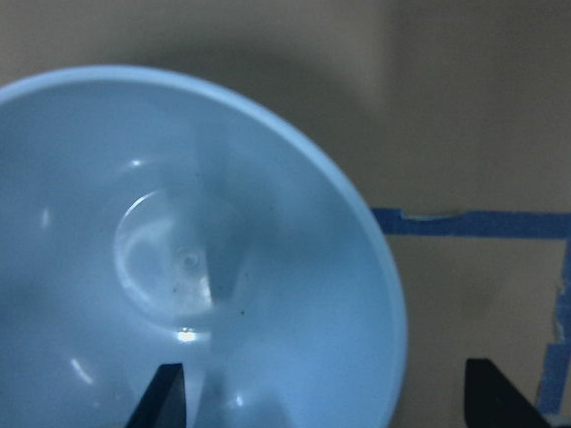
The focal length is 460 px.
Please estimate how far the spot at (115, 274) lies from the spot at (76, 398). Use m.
Best guess: 0.047 metres.
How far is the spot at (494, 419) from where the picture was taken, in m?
Close to 0.109 metres.
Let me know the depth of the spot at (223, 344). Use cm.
The depth is 17.2 centimetres.
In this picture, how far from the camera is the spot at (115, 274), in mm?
It's about 167 millimetres away.
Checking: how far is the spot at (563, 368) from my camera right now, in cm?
Its depth is about 16.9 centimetres.
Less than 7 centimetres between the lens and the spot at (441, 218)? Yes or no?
no
